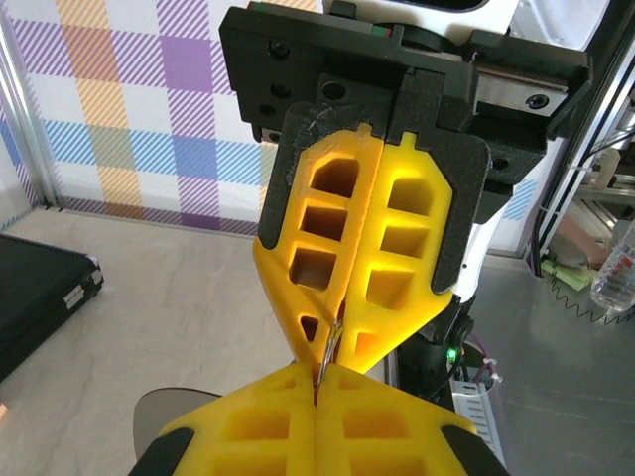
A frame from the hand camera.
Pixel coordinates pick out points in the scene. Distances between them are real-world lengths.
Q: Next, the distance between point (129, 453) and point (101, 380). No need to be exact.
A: 11 cm
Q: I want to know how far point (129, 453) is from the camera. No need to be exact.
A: 42 cm
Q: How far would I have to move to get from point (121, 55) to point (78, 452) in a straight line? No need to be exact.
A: 63 cm
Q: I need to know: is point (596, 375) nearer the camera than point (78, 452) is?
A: Nope
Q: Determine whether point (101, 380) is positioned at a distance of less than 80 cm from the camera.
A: Yep
